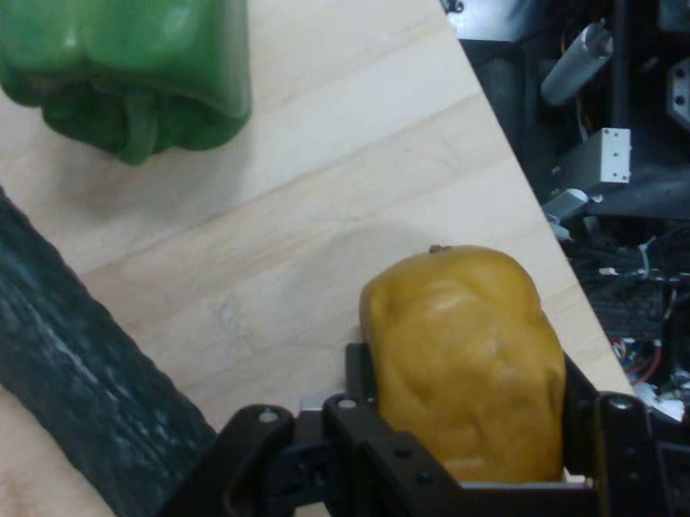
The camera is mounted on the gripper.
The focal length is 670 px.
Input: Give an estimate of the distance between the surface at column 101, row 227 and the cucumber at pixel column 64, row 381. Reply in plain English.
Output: About 5.9 centimetres.
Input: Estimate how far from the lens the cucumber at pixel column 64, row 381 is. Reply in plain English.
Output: Roughly 18.7 centimetres from the viewpoint.
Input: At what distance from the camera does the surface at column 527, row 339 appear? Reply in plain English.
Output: 15.9 centimetres, roughly.
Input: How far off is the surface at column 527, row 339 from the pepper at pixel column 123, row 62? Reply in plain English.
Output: Approximately 11.8 centimetres.
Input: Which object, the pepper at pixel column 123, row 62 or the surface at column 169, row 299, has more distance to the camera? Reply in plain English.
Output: It's the surface at column 169, row 299.
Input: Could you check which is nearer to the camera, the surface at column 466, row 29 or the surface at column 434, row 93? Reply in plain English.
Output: The surface at column 434, row 93 is closest.
